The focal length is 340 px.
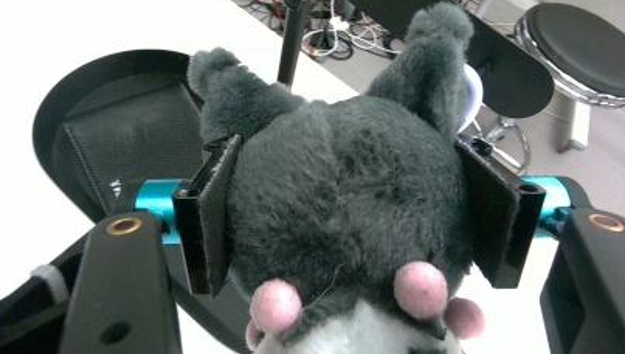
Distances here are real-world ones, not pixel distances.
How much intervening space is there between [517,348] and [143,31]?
0.444m

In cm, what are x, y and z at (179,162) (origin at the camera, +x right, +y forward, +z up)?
(-10.3, 26.1, 1.1)

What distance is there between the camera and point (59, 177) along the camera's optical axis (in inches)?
9.49

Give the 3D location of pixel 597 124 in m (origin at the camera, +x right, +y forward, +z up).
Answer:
(1.233, 1.432, 0.225)

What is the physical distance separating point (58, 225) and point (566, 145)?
158.0 cm

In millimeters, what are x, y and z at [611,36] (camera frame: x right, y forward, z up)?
(729, 809, 342)

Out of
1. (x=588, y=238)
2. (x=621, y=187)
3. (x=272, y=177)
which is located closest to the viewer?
(x=588, y=238)

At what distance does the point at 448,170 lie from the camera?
8.7cm

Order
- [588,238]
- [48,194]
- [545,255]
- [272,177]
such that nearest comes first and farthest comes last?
[588,238]
[272,177]
[48,194]
[545,255]

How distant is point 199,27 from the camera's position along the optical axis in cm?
36.1

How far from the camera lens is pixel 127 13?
34.9 centimetres

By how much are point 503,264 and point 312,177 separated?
51mm

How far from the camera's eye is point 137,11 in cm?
35.2

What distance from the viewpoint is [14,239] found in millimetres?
227

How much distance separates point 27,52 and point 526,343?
493 mm

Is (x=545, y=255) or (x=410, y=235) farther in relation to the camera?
(x=545, y=255)

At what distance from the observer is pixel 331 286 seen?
3.04 inches

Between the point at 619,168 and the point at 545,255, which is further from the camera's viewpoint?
the point at 619,168

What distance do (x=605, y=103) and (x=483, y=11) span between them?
0.980 m

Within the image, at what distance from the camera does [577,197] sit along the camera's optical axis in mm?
81

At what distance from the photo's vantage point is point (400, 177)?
0.269 feet

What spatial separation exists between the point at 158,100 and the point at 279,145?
0.762 feet
